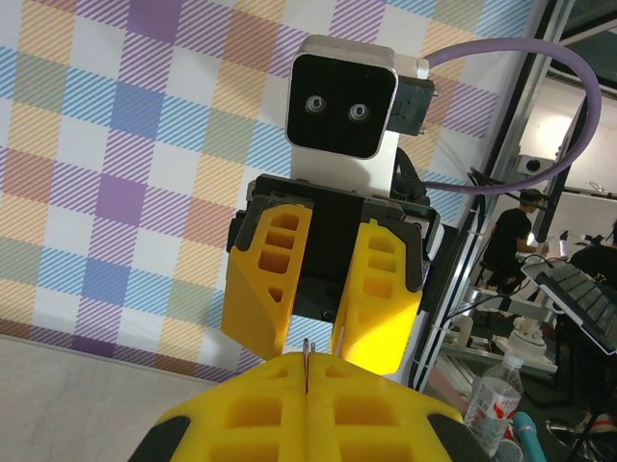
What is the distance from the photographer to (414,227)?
0.158 m

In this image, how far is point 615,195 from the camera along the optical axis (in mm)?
3616

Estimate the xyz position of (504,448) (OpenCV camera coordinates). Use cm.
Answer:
(39.6, 42.4, 73.5)

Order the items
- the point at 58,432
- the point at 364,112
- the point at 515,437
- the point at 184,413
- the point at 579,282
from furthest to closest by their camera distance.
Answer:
the point at 515,437, the point at 579,282, the point at 58,432, the point at 364,112, the point at 184,413

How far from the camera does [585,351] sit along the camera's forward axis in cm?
276.7

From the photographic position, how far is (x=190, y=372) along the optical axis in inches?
32.30

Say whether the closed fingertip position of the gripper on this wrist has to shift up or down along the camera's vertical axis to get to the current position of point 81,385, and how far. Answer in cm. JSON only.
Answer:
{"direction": "down", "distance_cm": 22.8}

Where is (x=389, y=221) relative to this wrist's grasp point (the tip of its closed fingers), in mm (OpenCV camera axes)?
(36, -40, 66)

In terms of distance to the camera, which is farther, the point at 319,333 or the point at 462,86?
the point at 319,333

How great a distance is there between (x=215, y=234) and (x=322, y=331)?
30.5cm

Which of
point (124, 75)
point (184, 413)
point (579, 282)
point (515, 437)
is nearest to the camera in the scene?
point (184, 413)

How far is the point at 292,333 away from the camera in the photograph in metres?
0.809

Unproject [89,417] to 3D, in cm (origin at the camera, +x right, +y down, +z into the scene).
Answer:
(-33.3, 28.8, 58.3)

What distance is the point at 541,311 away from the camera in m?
0.794

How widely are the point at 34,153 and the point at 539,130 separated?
153.75 inches

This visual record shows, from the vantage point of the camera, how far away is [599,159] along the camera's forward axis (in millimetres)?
3548

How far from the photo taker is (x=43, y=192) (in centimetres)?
72.7

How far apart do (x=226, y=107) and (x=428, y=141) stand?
0.394 m

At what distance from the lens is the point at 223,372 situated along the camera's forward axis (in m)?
0.823

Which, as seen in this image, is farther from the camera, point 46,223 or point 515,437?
point 515,437

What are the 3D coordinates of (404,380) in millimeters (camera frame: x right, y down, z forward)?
(226, 331, 839)

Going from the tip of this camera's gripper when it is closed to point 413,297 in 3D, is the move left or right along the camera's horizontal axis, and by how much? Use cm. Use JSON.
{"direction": "right", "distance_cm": 3.6}

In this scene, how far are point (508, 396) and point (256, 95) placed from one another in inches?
28.58

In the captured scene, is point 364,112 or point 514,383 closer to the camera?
point 364,112

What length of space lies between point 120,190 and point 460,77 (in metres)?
0.688

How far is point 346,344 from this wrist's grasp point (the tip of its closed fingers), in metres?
0.026

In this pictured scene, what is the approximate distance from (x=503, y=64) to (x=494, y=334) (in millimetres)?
972
